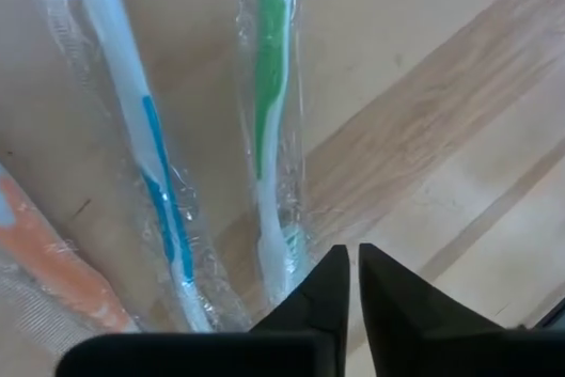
How does the arm need to move the fingertips, in the gripper frame, to reach the green toothbrush located at 268,153? No need to be exact.
3 centimeters left, 3 centimeters up and 2 centimeters forward.
With depth held fixed, what translation aligns the gripper with the blue toothbrush located at 145,163? No need to be exact.
6 centimeters left and 3 centimeters up.
What's the distance to the blue toothbrush located at 145,163 from the camera position? No need to be exact.
10 centimeters.
